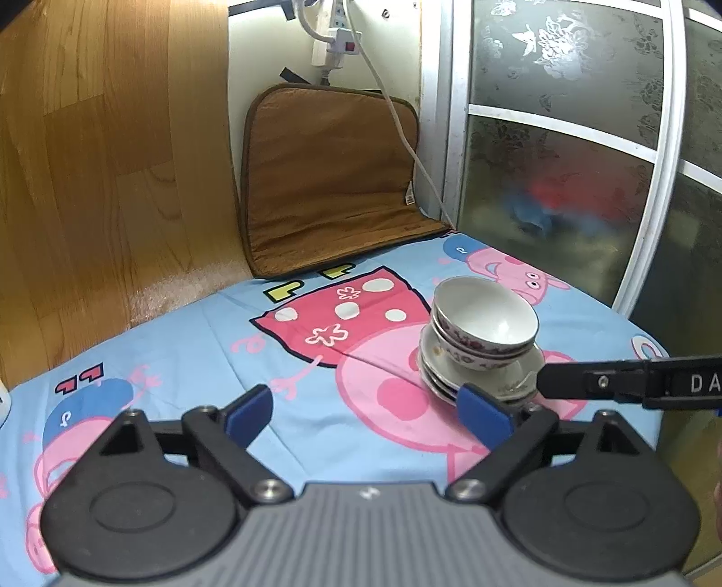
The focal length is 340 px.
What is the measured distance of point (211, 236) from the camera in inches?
18.56

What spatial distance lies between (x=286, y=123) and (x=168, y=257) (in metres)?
0.268

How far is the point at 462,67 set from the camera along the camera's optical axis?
0.551 meters

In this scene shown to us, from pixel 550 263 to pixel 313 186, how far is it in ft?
1.613

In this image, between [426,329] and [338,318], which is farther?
[338,318]

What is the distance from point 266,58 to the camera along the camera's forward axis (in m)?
0.381

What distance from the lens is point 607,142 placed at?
42.0 centimetres

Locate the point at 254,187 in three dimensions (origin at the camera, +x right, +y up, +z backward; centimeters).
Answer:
(-17.5, 18.6, -46.9)

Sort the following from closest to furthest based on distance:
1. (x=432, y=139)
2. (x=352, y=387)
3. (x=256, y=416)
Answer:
(x=256, y=416)
(x=352, y=387)
(x=432, y=139)

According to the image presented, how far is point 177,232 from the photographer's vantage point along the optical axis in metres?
0.428

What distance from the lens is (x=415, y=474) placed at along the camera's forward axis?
0.737 feet

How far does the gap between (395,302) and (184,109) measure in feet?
1.286

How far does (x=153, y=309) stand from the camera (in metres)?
0.407

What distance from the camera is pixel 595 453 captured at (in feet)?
0.202

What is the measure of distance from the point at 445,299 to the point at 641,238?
1.349 feet

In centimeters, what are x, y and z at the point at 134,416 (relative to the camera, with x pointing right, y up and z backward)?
(-7.4, -3.4, -8.3)

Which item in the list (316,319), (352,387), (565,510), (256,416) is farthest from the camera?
(316,319)

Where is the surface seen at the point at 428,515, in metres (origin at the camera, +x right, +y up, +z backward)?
(0.010, -0.036, -0.050)

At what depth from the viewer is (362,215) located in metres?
0.618

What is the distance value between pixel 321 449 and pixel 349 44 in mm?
531

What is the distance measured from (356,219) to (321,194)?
85mm

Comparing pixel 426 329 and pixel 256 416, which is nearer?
pixel 256 416

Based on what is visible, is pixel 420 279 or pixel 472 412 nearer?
pixel 472 412
